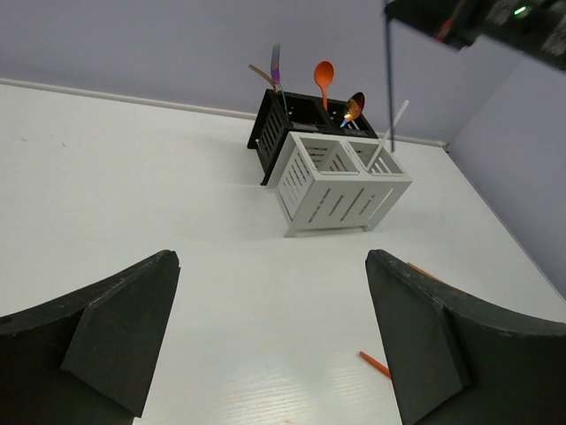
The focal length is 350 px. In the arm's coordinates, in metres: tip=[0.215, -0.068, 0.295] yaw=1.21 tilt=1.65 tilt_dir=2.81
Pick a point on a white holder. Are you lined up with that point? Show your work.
White holder: pixel (327, 181)
Spot straight below the gripper: (186, 421)
Gap right in the picture: about 0.125 m
Gap up in the picture: about 0.278 m
Picture right, in the arm's axes = (cos(yaw), sin(yaw)) = (cos(1.21), sin(1.21)) = (0.353, 0.936)
Picture up, in the arm's axes = (-sin(yaw), cos(yaw)) = (-0.936, 0.353)
Move = gap right * picture right + gap up * picture up = 0.125 * (0.353, 0.936) + 0.278 * (-0.936, 0.353) = (-0.216, 0.215) m
Target = tip + move = (0.215, -0.068) + (-0.216, 0.215) = (-0.001, 0.147) m
Length of the move = sqrt((-0.216)^2 + 0.215^2) = 0.305 m
Lined up (within 0.02 m)? 0.305 >= 0.02, so no
